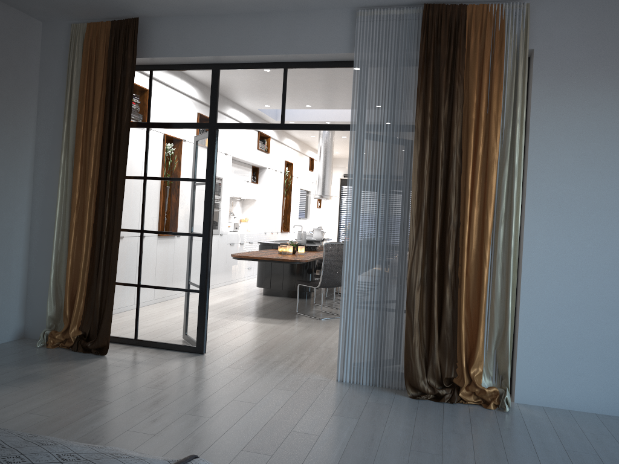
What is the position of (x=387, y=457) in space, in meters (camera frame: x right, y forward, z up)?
(0.43, 2.99, -1.34)

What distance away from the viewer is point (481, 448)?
10.5 feet

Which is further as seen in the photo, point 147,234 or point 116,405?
point 147,234

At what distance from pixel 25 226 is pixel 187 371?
223 cm

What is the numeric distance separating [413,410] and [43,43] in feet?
15.5

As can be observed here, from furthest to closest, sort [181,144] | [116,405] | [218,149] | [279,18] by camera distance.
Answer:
[218,149] > [181,144] > [279,18] > [116,405]

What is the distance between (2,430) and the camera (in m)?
2.07

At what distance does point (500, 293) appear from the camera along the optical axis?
403cm

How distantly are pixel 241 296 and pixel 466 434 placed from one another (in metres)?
5.62

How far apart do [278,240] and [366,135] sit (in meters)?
5.63

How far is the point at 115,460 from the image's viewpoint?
5.81 feet

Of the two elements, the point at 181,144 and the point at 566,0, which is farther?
the point at 181,144

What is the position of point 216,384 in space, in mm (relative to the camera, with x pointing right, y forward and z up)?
(-711, 4107, -1277)

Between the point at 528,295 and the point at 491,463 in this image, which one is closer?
the point at 491,463

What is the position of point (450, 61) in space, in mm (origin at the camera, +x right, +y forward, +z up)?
(1094, 4155, 1215)

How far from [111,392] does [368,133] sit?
9.01 feet

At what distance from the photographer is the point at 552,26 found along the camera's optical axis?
4056 millimetres

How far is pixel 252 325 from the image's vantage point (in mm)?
6415

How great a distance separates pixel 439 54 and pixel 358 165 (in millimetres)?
1066

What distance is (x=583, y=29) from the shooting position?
400 cm

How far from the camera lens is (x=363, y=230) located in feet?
14.2

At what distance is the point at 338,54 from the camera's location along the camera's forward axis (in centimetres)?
449

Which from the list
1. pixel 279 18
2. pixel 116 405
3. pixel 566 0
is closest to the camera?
pixel 116 405
